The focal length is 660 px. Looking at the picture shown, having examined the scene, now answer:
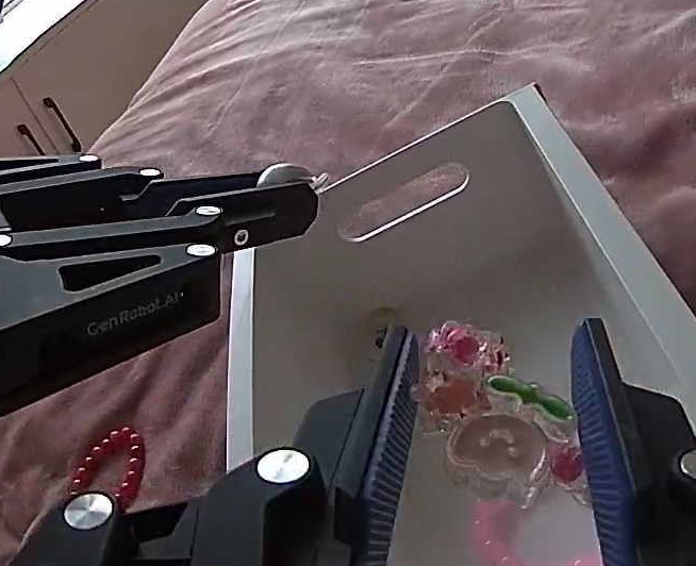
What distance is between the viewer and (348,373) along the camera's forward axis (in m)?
0.386

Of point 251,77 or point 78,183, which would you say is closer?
point 78,183

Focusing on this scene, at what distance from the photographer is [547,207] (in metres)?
0.354

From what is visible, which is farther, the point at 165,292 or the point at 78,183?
the point at 78,183

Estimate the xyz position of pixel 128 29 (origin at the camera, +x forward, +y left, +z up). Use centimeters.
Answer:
(135.5, 52.4, 54.4)

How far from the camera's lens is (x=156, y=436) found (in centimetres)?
42.1

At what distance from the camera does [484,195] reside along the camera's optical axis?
35.9 cm

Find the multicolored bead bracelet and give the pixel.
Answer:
(489, 415)

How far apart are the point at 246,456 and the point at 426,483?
10.4cm

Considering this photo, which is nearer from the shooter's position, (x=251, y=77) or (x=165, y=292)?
(x=165, y=292)

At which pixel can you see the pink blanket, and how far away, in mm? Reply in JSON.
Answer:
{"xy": [499, 0], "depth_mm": 595}

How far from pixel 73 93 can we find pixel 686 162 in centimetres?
122.9

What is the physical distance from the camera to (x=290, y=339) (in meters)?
0.342

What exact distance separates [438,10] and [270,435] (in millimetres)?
510

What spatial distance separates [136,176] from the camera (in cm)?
21.8

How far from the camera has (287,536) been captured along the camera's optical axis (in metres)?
0.076

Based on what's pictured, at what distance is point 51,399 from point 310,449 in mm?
460

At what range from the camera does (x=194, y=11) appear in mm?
1536

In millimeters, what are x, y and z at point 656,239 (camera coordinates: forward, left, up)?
(316, -161, 20)
